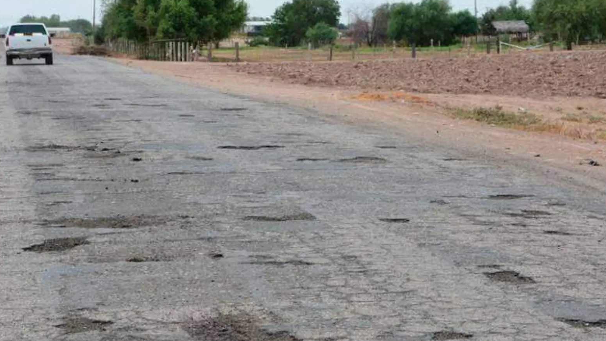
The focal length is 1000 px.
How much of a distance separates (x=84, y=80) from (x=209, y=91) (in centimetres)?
531

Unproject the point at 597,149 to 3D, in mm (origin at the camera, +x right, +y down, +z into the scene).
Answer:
(4497, -324, 15208)

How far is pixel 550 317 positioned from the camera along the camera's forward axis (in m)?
5.89

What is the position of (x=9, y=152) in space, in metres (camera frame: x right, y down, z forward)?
(-3.85, -0.23, 13.24)

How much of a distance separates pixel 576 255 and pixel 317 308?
247cm

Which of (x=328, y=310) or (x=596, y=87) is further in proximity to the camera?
(x=596, y=87)

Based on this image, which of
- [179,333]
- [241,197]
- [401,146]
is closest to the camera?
[179,333]

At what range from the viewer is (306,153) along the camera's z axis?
1334 cm

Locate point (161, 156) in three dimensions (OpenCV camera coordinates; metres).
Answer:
(-1.81, -0.18, 12.88)

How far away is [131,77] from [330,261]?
2667 centimetres

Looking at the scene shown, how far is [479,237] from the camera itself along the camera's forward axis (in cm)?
814

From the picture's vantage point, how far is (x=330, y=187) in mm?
10544

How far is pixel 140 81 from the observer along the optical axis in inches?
1206

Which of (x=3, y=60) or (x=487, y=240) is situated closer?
(x=487, y=240)

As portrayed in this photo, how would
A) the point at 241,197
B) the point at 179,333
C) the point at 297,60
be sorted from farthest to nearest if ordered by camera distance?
1. the point at 297,60
2. the point at 241,197
3. the point at 179,333

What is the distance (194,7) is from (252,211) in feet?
207

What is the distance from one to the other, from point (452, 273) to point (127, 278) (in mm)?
2216

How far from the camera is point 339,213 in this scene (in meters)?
9.07

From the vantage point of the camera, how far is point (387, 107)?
22769 millimetres

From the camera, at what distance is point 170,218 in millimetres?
8797

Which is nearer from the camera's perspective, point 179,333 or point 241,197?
point 179,333

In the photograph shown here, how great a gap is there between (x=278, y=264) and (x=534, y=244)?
2156mm

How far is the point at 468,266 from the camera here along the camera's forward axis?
7.15 m
